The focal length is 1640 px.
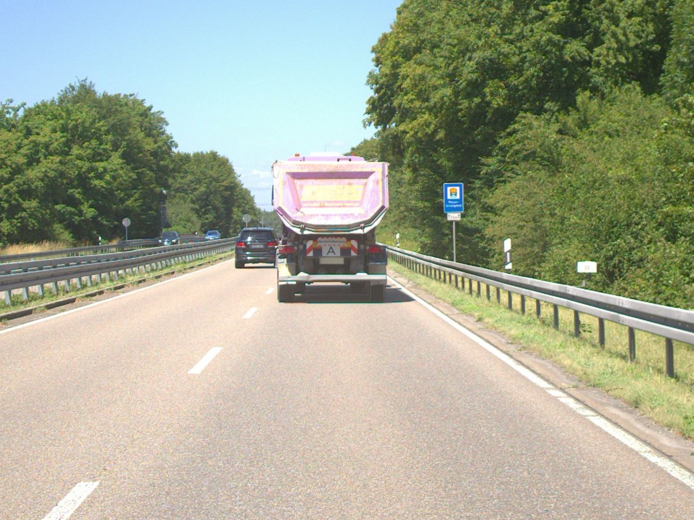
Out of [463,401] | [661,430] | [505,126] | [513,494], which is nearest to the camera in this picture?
[513,494]

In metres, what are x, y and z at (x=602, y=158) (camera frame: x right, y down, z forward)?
(5.20, -2.05, 33.48)

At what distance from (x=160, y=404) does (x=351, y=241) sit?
2097 cm

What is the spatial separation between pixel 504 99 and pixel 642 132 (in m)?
12.3

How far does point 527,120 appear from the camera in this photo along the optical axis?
166 ft

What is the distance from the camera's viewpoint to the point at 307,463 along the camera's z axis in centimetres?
1081

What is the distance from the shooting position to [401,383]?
16.5 metres

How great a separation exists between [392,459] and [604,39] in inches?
1525

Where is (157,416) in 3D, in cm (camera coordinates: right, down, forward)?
(-157, 129, 1357)

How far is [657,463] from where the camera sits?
10.7m

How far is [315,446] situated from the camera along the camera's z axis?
11666mm

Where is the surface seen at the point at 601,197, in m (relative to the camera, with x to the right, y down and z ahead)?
(5.27, -1.29, 34.07)

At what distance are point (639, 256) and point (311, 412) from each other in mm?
17510

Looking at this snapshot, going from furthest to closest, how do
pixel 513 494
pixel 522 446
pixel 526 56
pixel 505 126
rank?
pixel 505 126 > pixel 526 56 > pixel 522 446 > pixel 513 494

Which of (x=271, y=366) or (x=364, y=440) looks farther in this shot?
(x=271, y=366)

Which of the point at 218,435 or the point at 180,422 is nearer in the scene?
the point at 218,435

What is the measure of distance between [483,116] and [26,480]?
45.0m

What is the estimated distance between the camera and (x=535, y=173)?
4808cm

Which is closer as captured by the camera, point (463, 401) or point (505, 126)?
point (463, 401)

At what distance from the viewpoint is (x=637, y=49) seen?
46.8 metres

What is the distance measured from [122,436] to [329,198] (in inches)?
885

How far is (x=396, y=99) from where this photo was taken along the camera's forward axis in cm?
7477

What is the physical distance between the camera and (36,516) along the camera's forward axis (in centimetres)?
878
